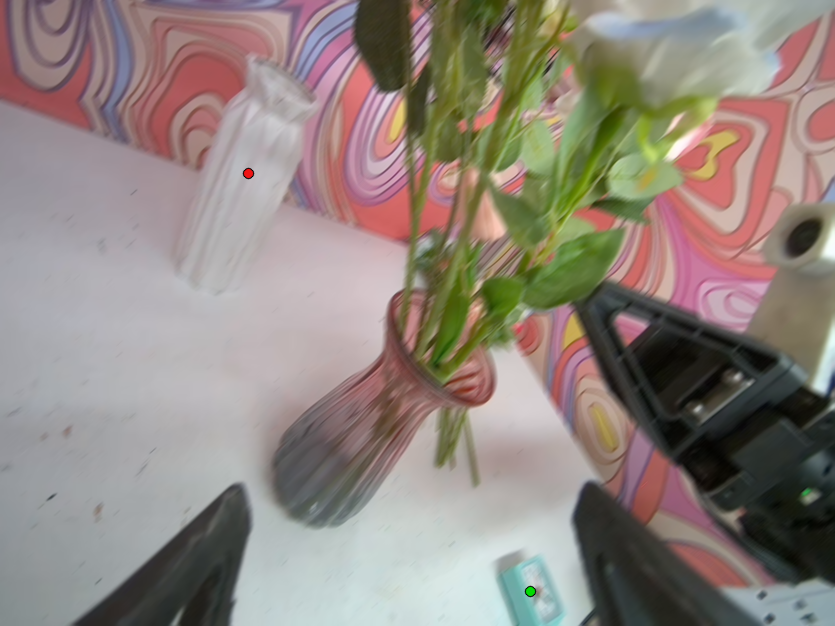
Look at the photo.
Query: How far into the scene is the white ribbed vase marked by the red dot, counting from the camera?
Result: 13.7 inches
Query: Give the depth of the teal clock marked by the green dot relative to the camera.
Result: 15.9 inches
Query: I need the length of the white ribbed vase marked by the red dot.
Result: 9.7 inches
